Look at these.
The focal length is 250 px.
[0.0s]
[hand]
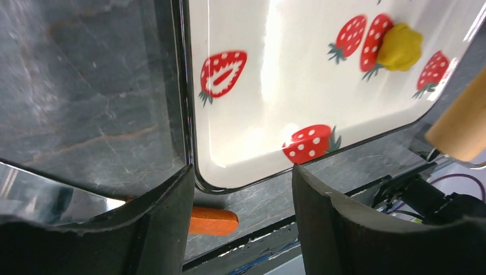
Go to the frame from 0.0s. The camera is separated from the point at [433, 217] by 46 cm.
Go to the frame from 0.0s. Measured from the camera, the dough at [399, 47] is 23 cm away.
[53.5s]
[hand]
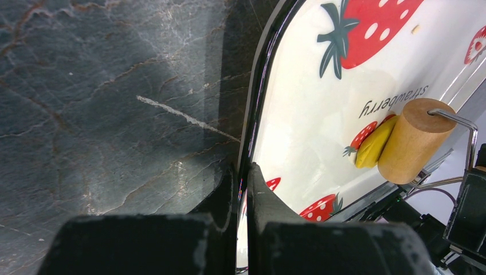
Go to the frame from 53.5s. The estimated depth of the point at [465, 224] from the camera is 22 cm.
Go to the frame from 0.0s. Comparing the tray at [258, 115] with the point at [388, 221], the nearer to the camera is the point at [388, 221].
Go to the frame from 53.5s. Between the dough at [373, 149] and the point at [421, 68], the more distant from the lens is the dough at [373, 149].
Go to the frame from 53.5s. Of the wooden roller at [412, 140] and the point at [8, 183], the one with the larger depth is the wooden roller at [412, 140].
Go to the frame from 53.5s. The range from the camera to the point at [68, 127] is 9 cm.
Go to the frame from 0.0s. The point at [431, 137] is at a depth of 22 cm.
